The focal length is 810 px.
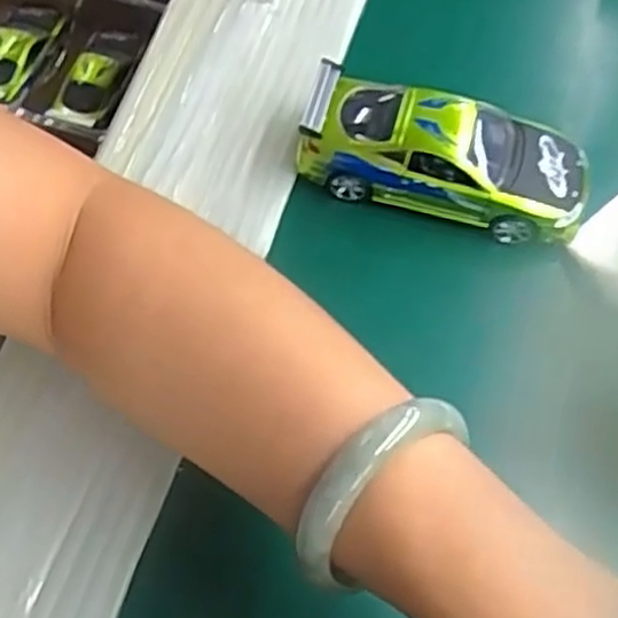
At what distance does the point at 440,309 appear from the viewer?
1.298ft

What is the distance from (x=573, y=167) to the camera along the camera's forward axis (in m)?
0.360

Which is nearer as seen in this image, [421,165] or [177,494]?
[177,494]

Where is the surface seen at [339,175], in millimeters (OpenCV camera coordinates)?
(14, -60, 363)

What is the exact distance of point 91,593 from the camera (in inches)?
11.17

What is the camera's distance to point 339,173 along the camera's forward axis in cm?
36.2

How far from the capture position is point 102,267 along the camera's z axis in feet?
0.854

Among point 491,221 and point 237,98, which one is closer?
point 491,221

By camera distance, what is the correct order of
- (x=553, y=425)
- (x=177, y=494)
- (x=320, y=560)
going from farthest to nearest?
(x=553, y=425) → (x=177, y=494) → (x=320, y=560)

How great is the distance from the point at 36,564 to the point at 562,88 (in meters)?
0.481

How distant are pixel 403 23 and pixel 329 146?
0.848 feet

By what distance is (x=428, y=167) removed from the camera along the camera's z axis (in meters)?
0.352

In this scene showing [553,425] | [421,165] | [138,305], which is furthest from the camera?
[553,425]

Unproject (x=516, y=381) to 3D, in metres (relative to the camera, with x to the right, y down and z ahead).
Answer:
(0.102, 0.035, 0.402)

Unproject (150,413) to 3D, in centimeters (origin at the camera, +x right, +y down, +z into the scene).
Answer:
(-5.3, 3.5, 26.8)

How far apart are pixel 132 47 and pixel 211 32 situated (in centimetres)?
30.4

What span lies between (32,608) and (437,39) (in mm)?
462

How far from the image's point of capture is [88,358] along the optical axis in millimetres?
272

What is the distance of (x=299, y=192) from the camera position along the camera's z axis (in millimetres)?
378

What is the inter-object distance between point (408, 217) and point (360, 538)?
0.620 ft

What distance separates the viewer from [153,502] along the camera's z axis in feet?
0.948

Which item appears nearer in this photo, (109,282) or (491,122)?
(109,282)

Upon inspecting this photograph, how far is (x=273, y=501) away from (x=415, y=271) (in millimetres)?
170
